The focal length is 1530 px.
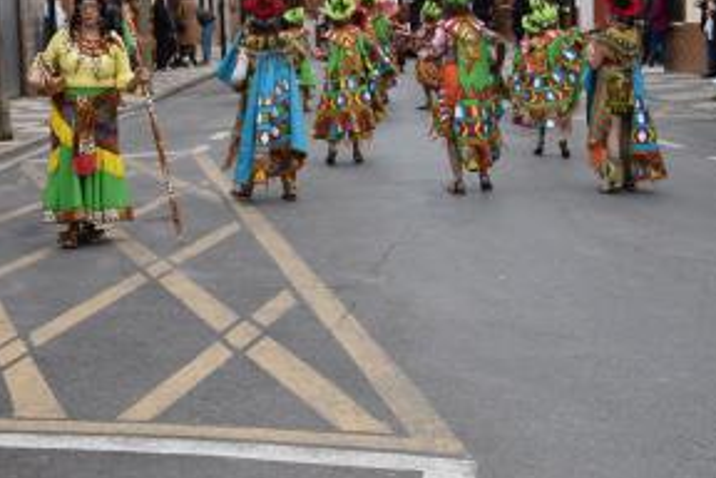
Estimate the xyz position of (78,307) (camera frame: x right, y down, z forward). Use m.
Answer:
(-1.46, 0.35, 8.04)

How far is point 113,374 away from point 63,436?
0.92 meters

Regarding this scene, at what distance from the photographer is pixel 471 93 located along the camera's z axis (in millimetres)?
12449

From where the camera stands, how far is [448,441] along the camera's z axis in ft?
17.9

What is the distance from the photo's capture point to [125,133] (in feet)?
61.8

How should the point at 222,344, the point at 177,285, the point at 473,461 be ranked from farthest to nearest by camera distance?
the point at 177,285, the point at 222,344, the point at 473,461

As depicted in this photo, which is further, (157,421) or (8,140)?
(8,140)

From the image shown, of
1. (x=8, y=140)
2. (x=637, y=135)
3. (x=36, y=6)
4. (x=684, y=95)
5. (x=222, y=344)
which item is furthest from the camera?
(x=36, y=6)

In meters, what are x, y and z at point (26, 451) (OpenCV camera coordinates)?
(-1.17, 0.75, 5.45)

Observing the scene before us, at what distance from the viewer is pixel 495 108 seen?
1260cm

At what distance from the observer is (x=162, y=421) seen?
5.77 metres

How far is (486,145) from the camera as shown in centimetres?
1233

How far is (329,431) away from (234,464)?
1.60ft

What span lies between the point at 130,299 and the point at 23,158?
8.96 metres

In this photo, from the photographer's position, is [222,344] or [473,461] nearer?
[473,461]

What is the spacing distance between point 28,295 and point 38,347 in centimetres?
138

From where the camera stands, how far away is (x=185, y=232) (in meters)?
10.6

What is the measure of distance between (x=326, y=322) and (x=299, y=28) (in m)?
5.51

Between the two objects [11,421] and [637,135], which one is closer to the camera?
[11,421]

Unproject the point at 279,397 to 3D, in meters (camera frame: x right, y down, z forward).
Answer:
(-0.31, 0.62, 6.10)

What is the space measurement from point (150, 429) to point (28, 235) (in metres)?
5.40

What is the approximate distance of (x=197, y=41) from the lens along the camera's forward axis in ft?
128

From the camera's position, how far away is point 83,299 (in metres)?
8.23
